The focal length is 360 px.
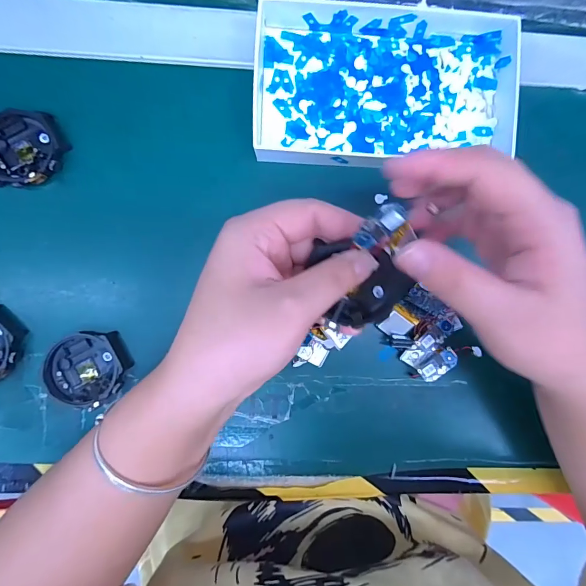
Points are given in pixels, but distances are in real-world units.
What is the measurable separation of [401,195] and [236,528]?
0.953ft

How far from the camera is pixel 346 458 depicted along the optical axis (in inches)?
10.17

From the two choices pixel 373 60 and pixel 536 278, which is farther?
pixel 373 60

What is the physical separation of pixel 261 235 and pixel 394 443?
0.185m

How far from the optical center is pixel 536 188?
5.53 inches

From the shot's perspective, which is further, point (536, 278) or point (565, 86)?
point (565, 86)

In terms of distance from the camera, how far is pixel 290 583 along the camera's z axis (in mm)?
219

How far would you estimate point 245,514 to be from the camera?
0.304m

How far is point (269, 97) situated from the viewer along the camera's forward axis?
0.255 metres

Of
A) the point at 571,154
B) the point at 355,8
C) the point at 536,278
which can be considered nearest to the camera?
the point at 536,278

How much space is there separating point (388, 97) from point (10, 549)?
0.355m

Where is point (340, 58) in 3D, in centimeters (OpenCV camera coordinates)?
(3.4, -16.7, 25.3)

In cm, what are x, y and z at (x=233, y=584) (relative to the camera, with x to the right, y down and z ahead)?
(-3.6, 18.1, 22.9)

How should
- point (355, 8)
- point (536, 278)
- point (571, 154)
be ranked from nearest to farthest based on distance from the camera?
1. point (536, 278)
2. point (355, 8)
3. point (571, 154)

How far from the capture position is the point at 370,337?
25.6 centimetres

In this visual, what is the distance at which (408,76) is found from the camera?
252mm

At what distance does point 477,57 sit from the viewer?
0.816ft

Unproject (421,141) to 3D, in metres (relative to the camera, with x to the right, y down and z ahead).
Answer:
(0.094, -0.110, 0.255)

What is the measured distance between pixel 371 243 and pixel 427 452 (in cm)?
17.5

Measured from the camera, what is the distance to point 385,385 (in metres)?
0.259

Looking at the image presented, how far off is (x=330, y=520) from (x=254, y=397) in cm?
13.5

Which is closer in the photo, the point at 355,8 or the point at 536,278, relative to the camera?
the point at 536,278

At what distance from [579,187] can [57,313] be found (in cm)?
39.9
